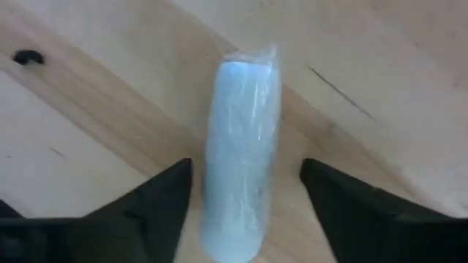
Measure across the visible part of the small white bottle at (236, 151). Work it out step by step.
Real size: about 2.7 cm
Opposite edges: (205, 149), (274, 155)
Apparent size = sqrt((274 - 205)^2 + (155 - 149)^2) = 69 px
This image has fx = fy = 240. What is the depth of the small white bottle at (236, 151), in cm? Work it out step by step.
Distance = focal length * real size / apparent size = 240 * 2.7 / 69 = 9.4 cm
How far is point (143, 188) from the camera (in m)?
0.074
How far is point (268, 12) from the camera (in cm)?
10.0
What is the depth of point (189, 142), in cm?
11.1
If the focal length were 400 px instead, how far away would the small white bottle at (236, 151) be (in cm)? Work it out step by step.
Distance = focal length * real size / apparent size = 400 * 2.7 / 69 = 15.7 cm
